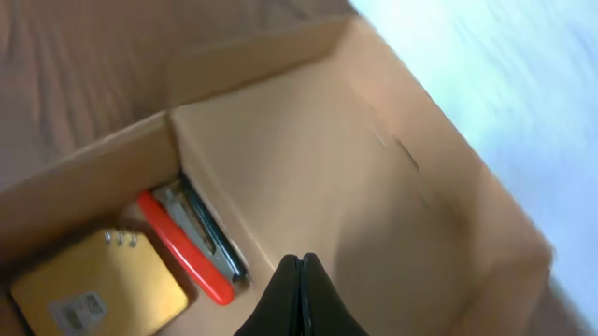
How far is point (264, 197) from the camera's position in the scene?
173mm

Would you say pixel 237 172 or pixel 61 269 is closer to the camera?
pixel 237 172

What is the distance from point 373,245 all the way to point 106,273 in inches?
7.14

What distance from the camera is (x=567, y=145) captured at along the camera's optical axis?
26.3cm

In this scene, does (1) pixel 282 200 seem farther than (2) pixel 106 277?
No

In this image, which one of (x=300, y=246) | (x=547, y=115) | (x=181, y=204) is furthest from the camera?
(x=547, y=115)

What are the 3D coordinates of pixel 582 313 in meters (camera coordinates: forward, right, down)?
(0.306, 0.290, 0.148)

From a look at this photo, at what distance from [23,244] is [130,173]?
0.076 metres

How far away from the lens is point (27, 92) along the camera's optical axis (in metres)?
0.248

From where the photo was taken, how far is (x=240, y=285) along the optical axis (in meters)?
0.235

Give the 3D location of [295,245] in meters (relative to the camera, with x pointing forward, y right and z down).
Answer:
(0.170, 0.000, 0.044)

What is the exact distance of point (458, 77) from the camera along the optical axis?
12.46 inches

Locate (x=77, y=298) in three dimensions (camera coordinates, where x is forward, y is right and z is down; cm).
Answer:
(19.7, -14.4, 8.7)

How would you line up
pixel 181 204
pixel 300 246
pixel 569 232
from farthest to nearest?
pixel 569 232 → pixel 181 204 → pixel 300 246

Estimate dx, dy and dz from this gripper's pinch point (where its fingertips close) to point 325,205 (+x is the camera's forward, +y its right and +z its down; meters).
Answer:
(0.093, 0.018, -0.011)

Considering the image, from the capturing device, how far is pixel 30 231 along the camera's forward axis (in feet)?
0.578

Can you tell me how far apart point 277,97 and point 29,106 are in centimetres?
20.9

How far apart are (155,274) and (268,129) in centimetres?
13.1

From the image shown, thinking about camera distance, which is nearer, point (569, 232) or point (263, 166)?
point (263, 166)

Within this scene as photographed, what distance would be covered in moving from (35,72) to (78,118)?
0.056m

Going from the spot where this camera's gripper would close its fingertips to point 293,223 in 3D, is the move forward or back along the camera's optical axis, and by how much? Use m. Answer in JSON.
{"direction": "forward", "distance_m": 0.080}

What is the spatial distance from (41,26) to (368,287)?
1.144 feet

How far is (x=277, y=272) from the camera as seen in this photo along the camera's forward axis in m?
0.080

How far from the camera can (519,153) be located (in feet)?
0.974

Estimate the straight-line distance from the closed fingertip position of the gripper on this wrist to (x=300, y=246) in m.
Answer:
0.077

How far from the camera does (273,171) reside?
0.181m

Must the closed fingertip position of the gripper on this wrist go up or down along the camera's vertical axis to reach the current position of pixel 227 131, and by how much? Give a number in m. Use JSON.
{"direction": "up", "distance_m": 0.056}
